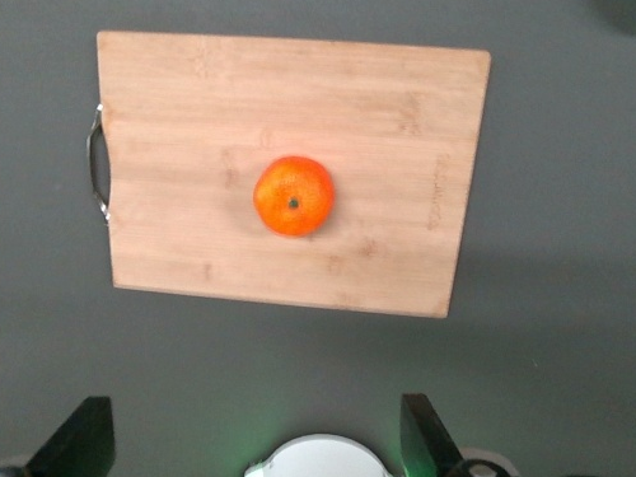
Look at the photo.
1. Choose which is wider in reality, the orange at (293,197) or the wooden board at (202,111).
the wooden board
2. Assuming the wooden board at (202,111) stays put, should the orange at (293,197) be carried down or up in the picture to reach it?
up
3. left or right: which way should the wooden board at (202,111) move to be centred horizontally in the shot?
right
